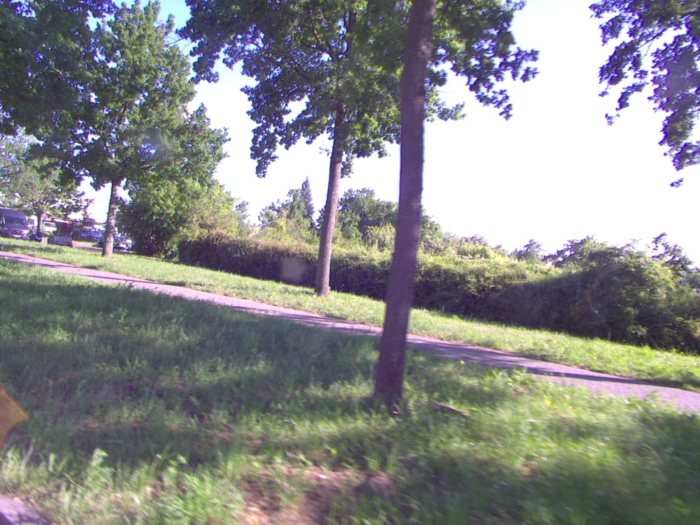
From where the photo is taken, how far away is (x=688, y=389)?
6.76 metres

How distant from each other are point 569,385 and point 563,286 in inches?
367

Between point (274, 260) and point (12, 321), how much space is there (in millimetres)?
16580

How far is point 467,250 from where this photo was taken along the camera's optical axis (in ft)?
98.4

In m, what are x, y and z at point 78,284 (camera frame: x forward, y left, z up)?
(9.38, 5.97, -0.47)

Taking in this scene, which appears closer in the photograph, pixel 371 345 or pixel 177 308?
pixel 371 345

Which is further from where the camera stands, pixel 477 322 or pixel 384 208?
pixel 384 208

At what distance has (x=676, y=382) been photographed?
22.9ft

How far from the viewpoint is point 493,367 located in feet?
20.6

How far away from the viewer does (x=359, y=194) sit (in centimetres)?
7823

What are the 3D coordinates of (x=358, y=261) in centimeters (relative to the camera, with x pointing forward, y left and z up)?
(1910, -35, 5)

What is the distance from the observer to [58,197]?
148 ft

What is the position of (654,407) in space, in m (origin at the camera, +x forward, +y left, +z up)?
(5.05, -3.55, -1.62)

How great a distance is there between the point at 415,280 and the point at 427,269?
1354 centimetres

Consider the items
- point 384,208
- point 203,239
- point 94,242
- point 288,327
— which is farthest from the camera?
point 384,208

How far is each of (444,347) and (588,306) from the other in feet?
24.5

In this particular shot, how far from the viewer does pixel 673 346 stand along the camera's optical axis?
1189 centimetres

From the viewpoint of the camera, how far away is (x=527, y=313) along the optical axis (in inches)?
552

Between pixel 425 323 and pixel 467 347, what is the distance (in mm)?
2145

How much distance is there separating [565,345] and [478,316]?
569cm

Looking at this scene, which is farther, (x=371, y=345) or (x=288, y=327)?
(x=288, y=327)

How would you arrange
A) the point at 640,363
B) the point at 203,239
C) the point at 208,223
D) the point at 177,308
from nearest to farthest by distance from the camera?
the point at 177,308 → the point at 640,363 → the point at 203,239 → the point at 208,223

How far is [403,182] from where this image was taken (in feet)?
12.4
